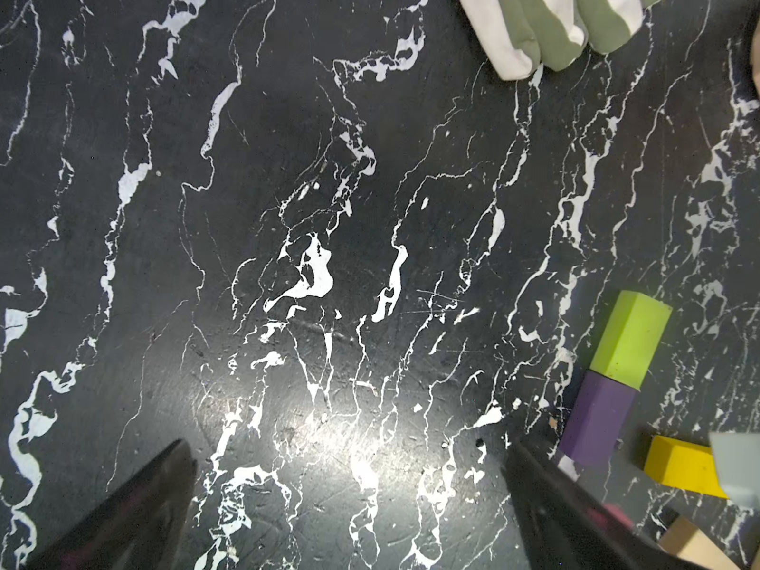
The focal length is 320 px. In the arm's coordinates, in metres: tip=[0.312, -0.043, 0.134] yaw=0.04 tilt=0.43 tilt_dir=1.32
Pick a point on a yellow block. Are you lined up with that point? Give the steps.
Yellow block: at (679, 466)
Spot straight below the gripper: (332, 346)
Error right in the image ~ 0.255 m
Error up in the image ~ -0.089 m
Image right, in the arm's axes = (cos(yaw), sin(yaw)) = (cos(0.04), sin(0.04)) = (0.999, 0.040)
Image up, in the arm's axes = (-sin(yaw), cos(yaw)) = (-0.040, 0.999)
Move = error right * image right + error up * image up = 0.255 * (0.999, 0.040) + (-0.089) * (-0.040, 0.999) = (0.258, -0.079) m
Target = tip + move = (0.312, -0.043) + (0.258, -0.079) = (0.570, -0.122) m
Distance to move = sqrt(0.258**2 + (-0.079)**2) = 0.270 m
Lined up (within 0.02 m)? 0.270 >= 0.02, so no
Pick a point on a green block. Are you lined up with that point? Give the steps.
Green block: at (638, 317)
Spot straight below the gripper: (332, 346)
Error right in the image ~ 0.215 m
Error up in the image ~ 0.016 m
Image right, in the arm's axes = (cos(yaw), sin(yaw)) = (cos(0.04), sin(0.04)) = (0.999, 0.040)
Image up, in the arm's axes = (-sin(yaw), cos(yaw)) = (-0.040, 0.999)
Move = error right * image right + error up * image up = 0.215 * (0.999, 0.040) + 0.016 * (-0.040, 0.999) = (0.214, 0.025) m
Target = tip + move = (0.312, -0.043) + (0.214, 0.025) = (0.526, -0.018) m
Distance to move = sqrt(0.214**2 + 0.025**2) = 0.215 m
Lined up (within 0.02 m)? 0.215 >= 0.02, so no
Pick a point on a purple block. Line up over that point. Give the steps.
Purple block: at (607, 396)
Spot straight below the gripper: (332, 346)
Error right in the image ~ 0.194 m
Error up in the image ~ -0.037 m
Image right, in the arm's axes = (cos(yaw), sin(yaw)) = (cos(0.04), sin(0.04)) = (0.999, 0.040)
Image up, in the arm's axes = (-sin(yaw), cos(yaw)) = (-0.040, 0.999)
Move = error right * image right + error up * image up = 0.194 * (0.999, 0.040) + (-0.037) * (-0.040, 0.999) = (0.195, -0.029) m
Target = tip + move = (0.312, -0.043) + (0.195, -0.029) = (0.507, -0.072) m
Distance to move = sqrt(0.195**2 + (-0.029)**2) = 0.197 m
Lined up already (within 0.02 m)? 0.197 >= 0.02, so no
